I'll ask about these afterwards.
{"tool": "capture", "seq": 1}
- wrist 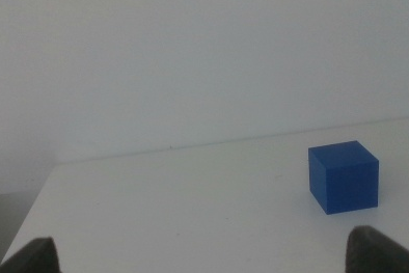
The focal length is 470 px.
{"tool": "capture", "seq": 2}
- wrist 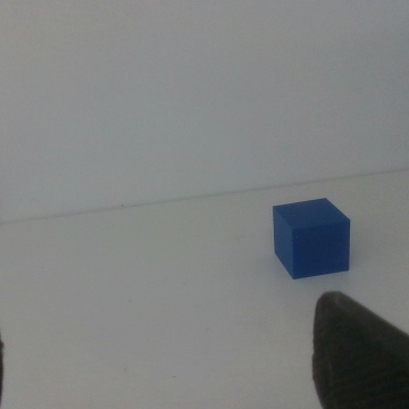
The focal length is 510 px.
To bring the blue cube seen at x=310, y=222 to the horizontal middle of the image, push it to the left.
